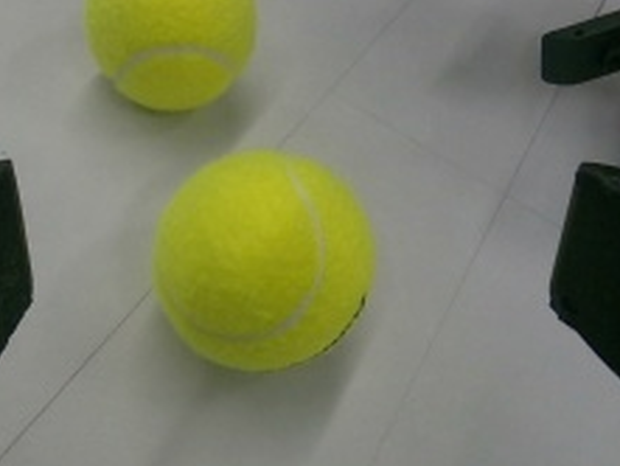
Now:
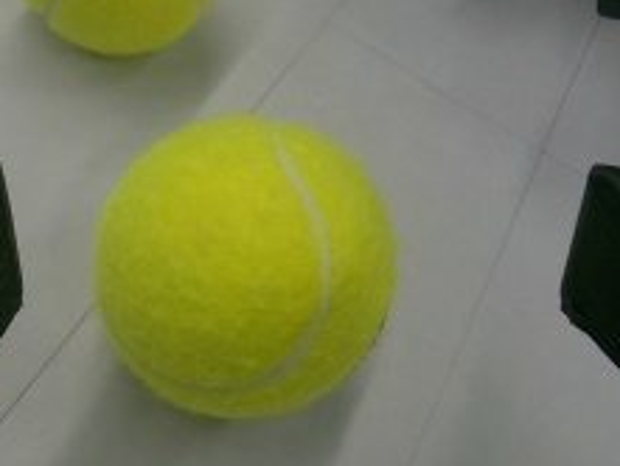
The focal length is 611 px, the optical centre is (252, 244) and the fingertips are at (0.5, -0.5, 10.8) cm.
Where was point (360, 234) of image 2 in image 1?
[346, 229]
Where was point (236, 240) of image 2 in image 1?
[258, 227]
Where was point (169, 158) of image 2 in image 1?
[212, 175]
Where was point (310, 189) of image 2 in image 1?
[310, 196]
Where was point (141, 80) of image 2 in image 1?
[183, 130]
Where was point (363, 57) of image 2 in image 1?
[359, 118]
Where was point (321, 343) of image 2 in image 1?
[316, 304]
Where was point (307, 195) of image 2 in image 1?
[308, 200]
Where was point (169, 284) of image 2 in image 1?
[211, 258]
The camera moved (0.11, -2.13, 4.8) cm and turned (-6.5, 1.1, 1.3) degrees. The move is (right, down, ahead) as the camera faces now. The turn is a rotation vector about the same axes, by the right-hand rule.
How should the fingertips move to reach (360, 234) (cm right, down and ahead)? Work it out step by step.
Match in image 1: (346, 229)
Lens distortion: small
With the camera's turn undone = (346, 229) rotated by (6.5, -1.1, -1.3) degrees = (334, 157)
Disparity in y = 157 - 234 = -77 px
Pixels from centre = 157 - 244 = -87 px
Depth = (focal length * move down - pixels from centre * move ahead) / disparity = (611 * (-2.13) - (-87) * 4.8) / (-77) = (-1301.43 - (-417.6)) / (-77) = -883.83 / (-77) = 11.5 cm
Right of the camera = (x - centre x) * depth / focal length = (360 - 252) * 11.5 / 611 = 2.0 cm
Down from the camera = (y - centre y) * depth / focal length = (234 - 244) * 11.5 / 611 = -0.2 cm
From the fingertips = (right, down, depth) - fingertips = (2.0, -0.2, 11.5) - (0.5, -0.5, 10.8) = (1.5, 0.3, 0.7) cm
Between the fingers? maybe
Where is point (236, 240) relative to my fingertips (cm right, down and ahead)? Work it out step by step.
Match in image 1: (258, 227)
Lens distortion: small
With the camera's turn undone = (258, 227) rotated by (6.5, -1.1, -1.3) degrees = (245, 157)
Disparity in y = 157 - 240 = -83 px
Pixels from centre = 157 - 244 = -87 px
Depth = (focal length * move down - pixels from centre * move ahead) / disparity = (611 * (-2.13) - (-87) * 4.8) / (-83) = (-1301.43 - (-417.6)) / (-83) = -883.83 / (-83) = 10.6 cm
Right of the camera = (x - centre x) * depth / focal length = (236 - 252) * 10.6 / 611 = -0.3 cm
Down from the camera = (y - centre y) * depth / focal length = (240 - 244) * 10.6 / 611 = -0.1 cm
From the fingertips = (right, down, depth) - fingertips = (-0.3, -0.1, 10.6) - (0.5, -0.5, 10.8) = (-0.8, 0.4, -0.2) cm
Between the fingers? yes
